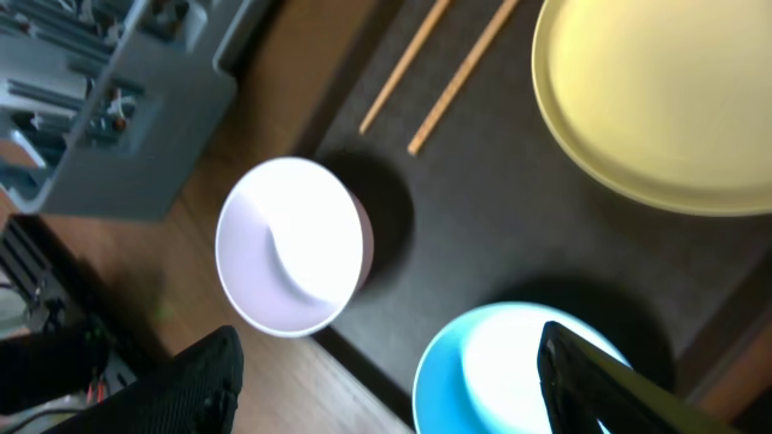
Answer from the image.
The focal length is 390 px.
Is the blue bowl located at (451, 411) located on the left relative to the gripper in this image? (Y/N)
N

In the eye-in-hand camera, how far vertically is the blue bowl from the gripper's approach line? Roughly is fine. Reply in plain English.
Just 143 millimetres down.

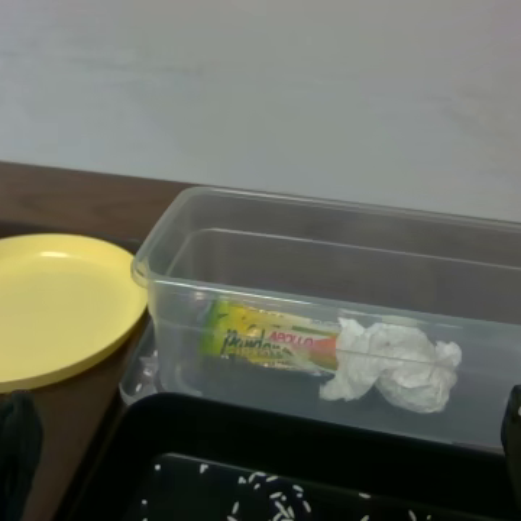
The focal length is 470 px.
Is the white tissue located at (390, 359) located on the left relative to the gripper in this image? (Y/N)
N

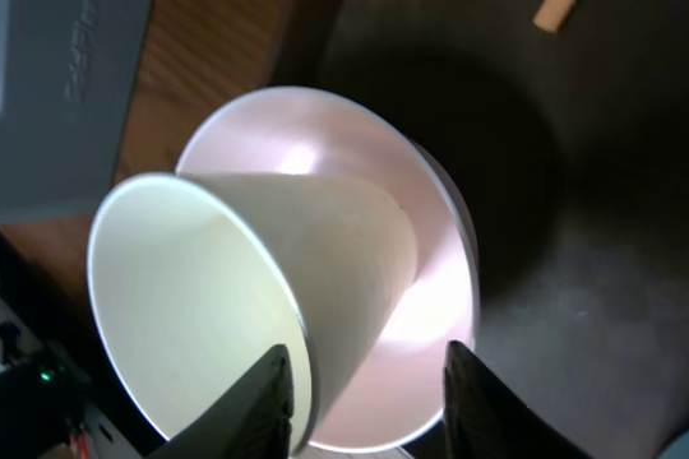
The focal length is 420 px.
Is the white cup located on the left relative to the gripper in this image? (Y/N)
Y

